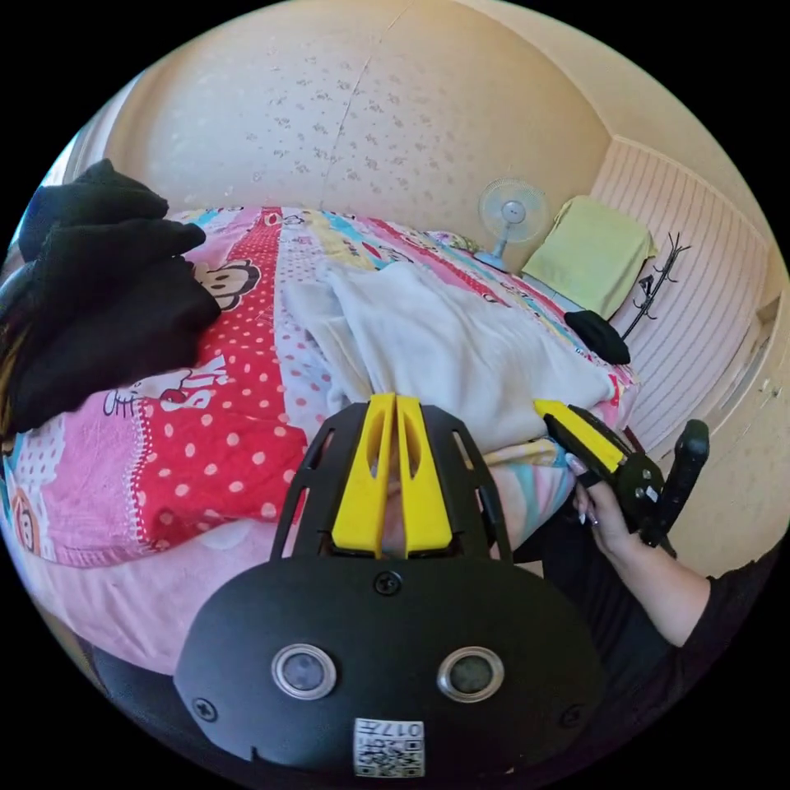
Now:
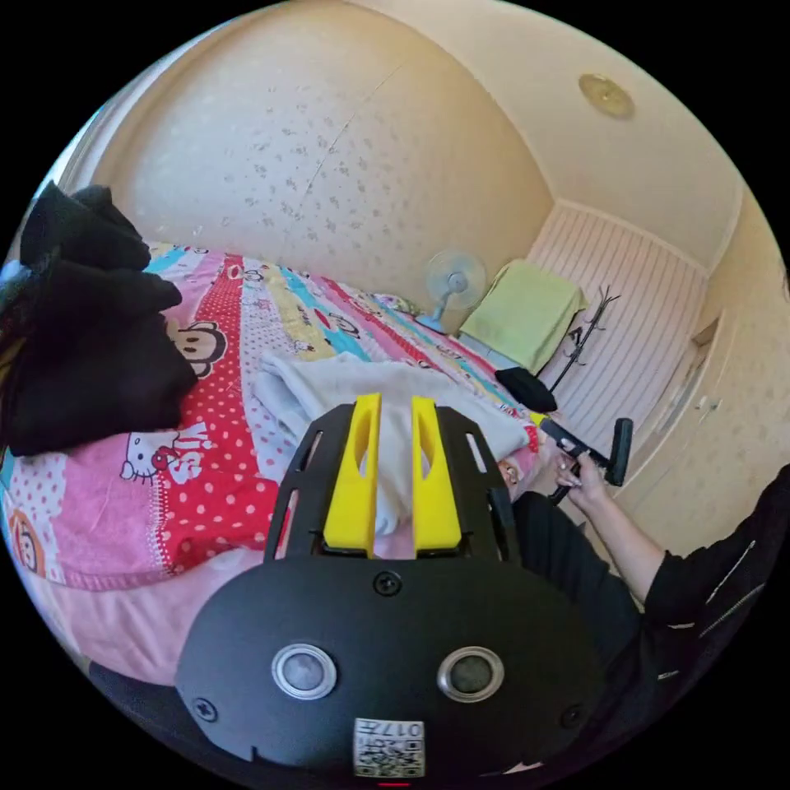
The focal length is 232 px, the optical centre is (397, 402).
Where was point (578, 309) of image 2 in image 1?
[648, 256]
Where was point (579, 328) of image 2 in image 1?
[650, 277]
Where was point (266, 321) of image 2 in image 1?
[307, 253]
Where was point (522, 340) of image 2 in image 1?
[591, 283]
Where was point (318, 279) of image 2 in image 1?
[365, 220]
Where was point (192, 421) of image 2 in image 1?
[210, 356]
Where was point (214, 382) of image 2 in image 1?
[241, 313]
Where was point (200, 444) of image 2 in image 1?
[214, 380]
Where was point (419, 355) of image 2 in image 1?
[482, 289]
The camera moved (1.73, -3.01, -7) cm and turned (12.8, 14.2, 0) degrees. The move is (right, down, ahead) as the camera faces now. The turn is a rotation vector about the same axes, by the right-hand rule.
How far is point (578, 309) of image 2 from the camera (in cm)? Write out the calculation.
Same point in image 1: (648, 256)
Lens distortion: too large to triangulate
Estimated depth: about 186.5 cm
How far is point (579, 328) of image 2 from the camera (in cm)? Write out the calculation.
Same point in image 1: (650, 277)
Lens distortion: too large to triangulate
Estimated depth: about 177.5 cm
